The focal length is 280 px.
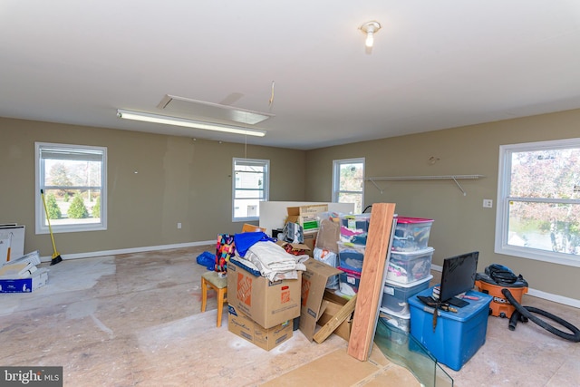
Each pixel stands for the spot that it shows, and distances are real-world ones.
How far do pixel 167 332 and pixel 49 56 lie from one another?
2.56 meters

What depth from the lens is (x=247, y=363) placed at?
225cm

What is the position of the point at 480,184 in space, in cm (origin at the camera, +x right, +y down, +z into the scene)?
(287, -14, 427)

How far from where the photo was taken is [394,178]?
547 cm

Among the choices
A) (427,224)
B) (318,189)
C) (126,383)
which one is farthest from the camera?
(318,189)

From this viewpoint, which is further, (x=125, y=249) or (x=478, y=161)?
(x=125, y=249)

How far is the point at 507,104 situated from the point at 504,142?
0.93 m

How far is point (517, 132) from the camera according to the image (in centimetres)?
389

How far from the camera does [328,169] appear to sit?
23.2 ft

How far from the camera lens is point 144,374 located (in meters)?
2.11

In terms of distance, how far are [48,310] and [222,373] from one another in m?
2.33

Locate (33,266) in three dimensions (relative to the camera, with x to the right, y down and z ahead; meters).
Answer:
(-3.47, 0.98, 3.84)

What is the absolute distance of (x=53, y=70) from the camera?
2.53 meters

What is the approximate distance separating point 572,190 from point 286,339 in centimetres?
388

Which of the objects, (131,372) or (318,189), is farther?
(318,189)

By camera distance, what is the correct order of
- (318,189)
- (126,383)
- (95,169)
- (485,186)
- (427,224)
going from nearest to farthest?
(126,383), (427,224), (485,186), (95,169), (318,189)

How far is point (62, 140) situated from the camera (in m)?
4.87

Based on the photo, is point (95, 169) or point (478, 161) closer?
point (478, 161)

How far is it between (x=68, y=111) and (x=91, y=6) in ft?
10.2

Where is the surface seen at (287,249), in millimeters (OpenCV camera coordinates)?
(-24, 605, 3061)

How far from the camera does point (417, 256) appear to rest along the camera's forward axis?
8.38 feet

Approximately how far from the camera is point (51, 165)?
193 inches

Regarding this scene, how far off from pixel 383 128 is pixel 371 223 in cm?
269
